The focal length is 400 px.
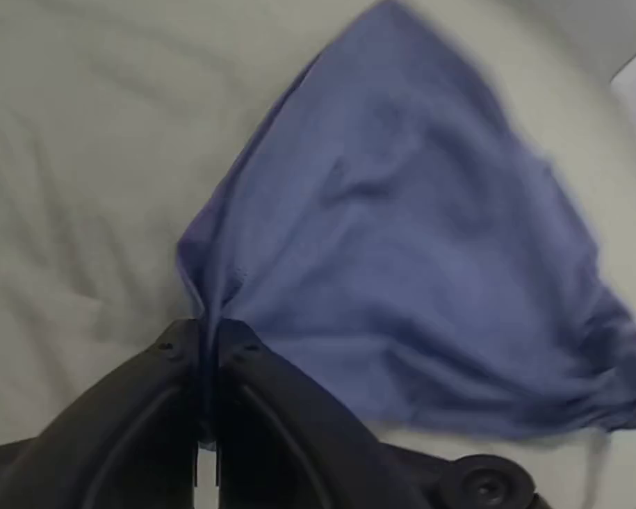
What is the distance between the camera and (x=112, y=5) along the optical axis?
0.197 m

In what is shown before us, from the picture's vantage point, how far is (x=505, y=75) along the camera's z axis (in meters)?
0.477

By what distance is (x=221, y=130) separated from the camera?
8.62 inches

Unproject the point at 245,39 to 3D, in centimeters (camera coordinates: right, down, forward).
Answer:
(-4.7, -15.3, 24.9)

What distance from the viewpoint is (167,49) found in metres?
0.211

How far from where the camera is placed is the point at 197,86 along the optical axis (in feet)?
0.711

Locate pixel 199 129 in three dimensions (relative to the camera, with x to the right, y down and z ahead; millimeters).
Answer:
(-67, -72, 212)

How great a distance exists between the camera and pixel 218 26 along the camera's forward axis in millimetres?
240

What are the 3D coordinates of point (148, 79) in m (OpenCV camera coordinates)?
(-0.098, -0.102, 0.200)

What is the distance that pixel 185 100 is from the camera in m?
0.211

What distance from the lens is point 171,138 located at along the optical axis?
0.202 meters

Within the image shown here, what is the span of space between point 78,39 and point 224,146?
116 mm

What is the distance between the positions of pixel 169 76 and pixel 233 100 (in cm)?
4.4

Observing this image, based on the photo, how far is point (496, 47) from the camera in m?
0.506
